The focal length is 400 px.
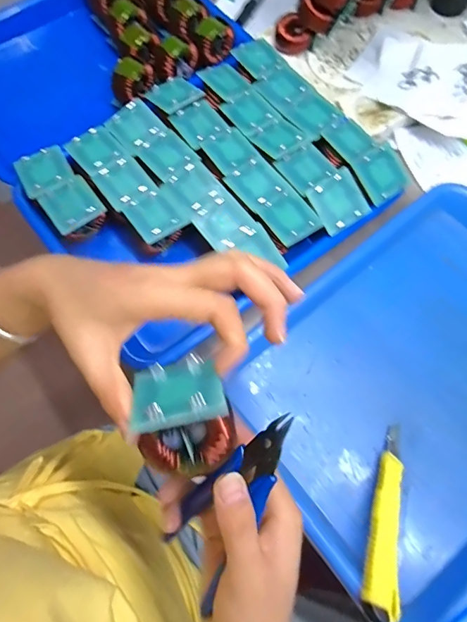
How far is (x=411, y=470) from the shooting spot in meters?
0.330

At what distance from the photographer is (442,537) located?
0.312 meters

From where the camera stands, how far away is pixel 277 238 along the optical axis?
0.358 metres

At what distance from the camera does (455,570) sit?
0.294 metres

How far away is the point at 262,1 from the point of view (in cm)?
53.0

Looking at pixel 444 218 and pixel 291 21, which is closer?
pixel 444 218

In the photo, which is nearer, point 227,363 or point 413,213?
point 227,363

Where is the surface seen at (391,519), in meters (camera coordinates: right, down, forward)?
(0.114, 0.152, 0.292)

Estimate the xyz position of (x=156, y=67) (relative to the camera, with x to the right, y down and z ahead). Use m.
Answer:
(-0.087, -0.274, 0.443)

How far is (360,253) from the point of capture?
369 mm

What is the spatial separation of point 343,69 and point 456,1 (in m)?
0.179

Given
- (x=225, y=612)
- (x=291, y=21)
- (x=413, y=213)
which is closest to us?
(x=225, y=612)

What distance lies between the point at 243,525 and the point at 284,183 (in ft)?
0.960

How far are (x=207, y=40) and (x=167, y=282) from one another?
1.257 ft

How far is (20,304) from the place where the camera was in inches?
9.48

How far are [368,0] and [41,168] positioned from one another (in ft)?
1.398

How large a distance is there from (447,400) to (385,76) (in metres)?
0.358

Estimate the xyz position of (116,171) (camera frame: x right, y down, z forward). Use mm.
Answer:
(-112, -134, 376)

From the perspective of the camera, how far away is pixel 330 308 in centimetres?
37.5

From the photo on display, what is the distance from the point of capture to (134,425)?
0.580 ft

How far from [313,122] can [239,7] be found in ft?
0.820

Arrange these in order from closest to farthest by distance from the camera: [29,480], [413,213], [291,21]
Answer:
[29,480] → [413,213] → [291,21]

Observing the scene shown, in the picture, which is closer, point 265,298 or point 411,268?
point 265,298
